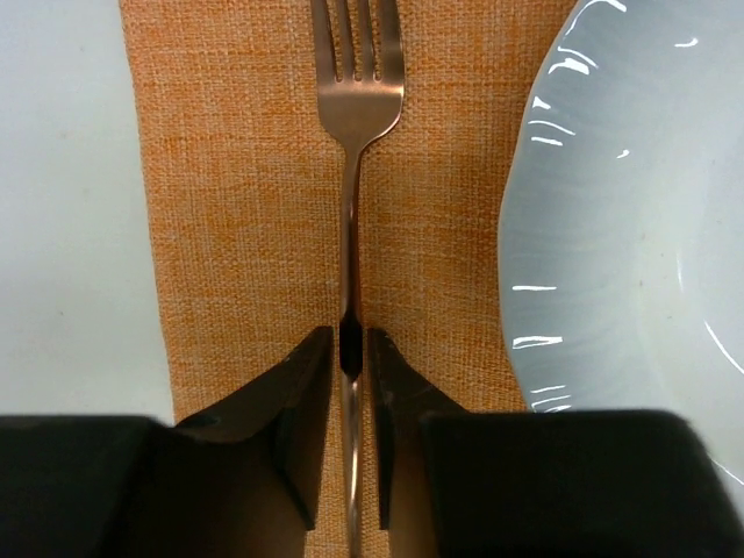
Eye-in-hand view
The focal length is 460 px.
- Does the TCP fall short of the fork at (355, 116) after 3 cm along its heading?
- yes
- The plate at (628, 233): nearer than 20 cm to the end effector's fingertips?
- yes
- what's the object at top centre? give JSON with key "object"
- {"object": "fork"}
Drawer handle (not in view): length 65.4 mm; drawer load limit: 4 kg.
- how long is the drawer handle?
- The drawer handle is 65.4 mm long.
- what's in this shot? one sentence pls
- A fork lies on an orange woven cloth between dark gripper fingers, with a glossy white dish on the right and a pale surface on the left.
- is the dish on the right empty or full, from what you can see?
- The part in view is empty.
